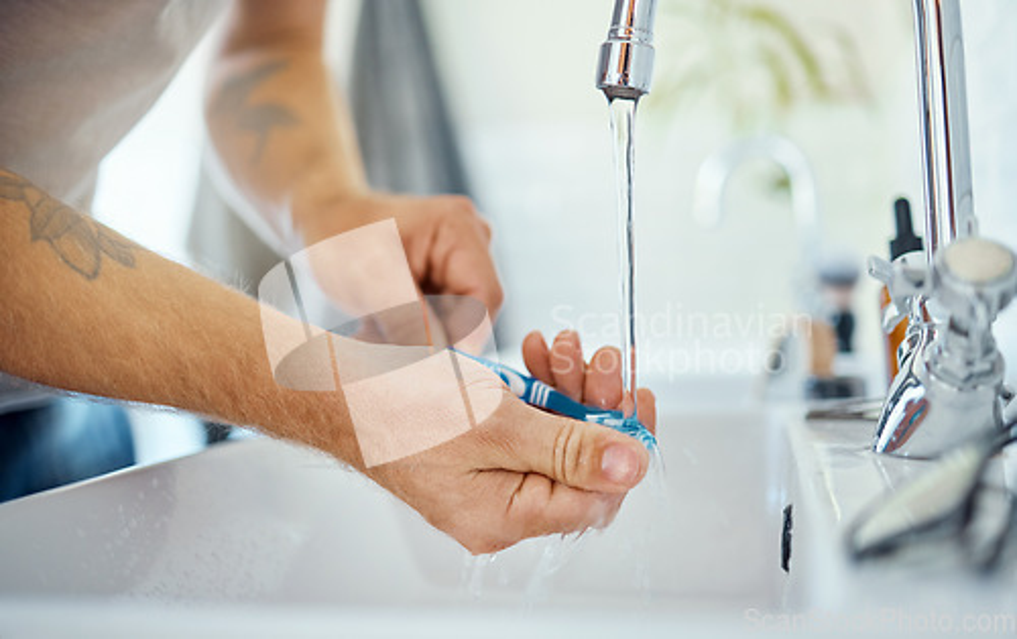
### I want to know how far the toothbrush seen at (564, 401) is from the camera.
It's 0.671 meters away.

